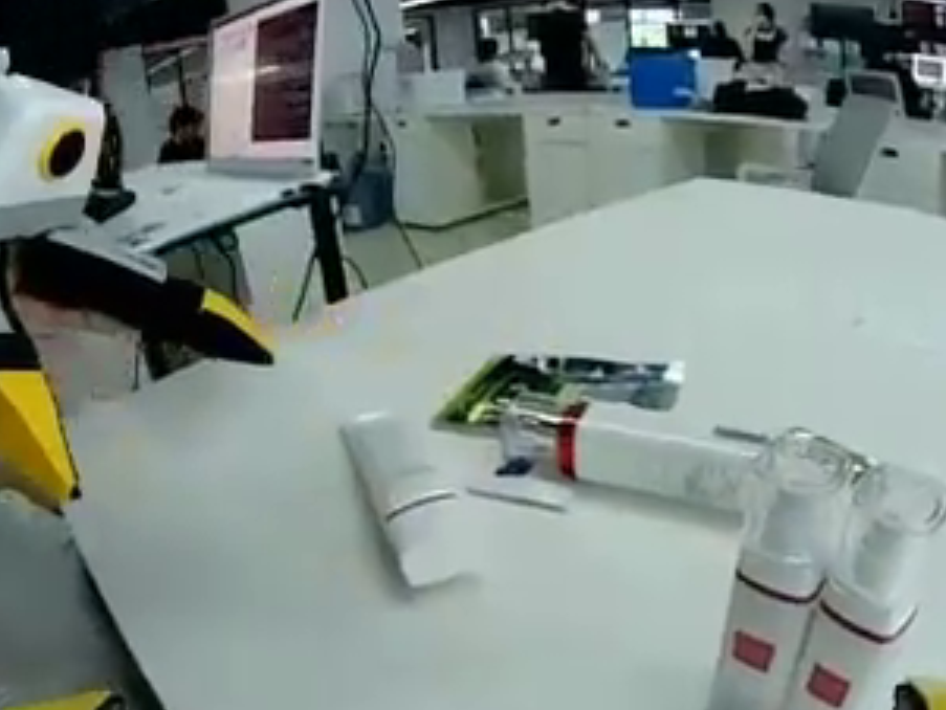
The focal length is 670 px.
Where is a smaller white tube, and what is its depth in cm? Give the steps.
Position in the image: (425, 513)
Edge pixels: (376, 512), (444, 479)
Span in pixels = √((444 - 376)² + (512 - 479)²) = 76 px
True span ≈ 4.0 cm
Distance = focal length · true span / span in pixels = 670 · 4.0 / 76 = 35.3 cm
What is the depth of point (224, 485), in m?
0.424
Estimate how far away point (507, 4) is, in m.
5.288
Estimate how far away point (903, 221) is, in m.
0.882
